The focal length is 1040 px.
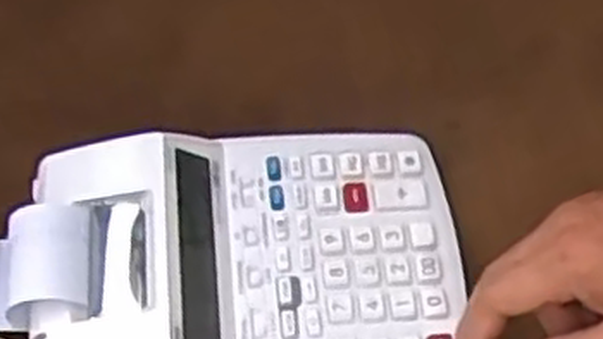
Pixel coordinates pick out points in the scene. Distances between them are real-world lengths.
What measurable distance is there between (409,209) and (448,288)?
51 millimetres

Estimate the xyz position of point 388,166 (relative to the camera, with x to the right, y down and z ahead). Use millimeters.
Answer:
(49, -2, 588)

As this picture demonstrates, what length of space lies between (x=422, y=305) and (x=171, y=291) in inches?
5.16

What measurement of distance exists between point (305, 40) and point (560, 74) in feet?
0.557

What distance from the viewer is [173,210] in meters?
0.543

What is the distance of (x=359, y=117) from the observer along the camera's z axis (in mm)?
669

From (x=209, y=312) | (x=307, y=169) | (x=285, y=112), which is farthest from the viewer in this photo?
(x=285, y=112)

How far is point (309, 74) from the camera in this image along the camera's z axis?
0.697 metres

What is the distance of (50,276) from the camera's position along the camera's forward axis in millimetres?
521

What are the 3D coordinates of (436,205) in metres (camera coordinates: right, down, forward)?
(0.075, 0.020, 0.582)

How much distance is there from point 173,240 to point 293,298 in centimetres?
7.0

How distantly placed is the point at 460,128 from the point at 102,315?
249 mm

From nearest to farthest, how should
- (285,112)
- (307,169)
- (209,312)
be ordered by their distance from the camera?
(209,312) < (307,169) < (285,112)

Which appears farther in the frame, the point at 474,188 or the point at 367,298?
the point at 474,188

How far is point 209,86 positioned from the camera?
68.5 centimetres

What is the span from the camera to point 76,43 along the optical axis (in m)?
0.676

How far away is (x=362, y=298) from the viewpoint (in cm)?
54.2

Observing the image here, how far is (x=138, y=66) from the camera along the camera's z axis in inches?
26.86

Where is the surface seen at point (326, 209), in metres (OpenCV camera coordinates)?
(0.014, 0.022, 0.573)

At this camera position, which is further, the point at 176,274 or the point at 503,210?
the point at 503,210

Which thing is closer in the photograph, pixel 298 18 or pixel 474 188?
pixel 474 188

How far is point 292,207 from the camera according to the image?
57.2 centimetres

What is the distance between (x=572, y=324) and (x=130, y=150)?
245 millimetres
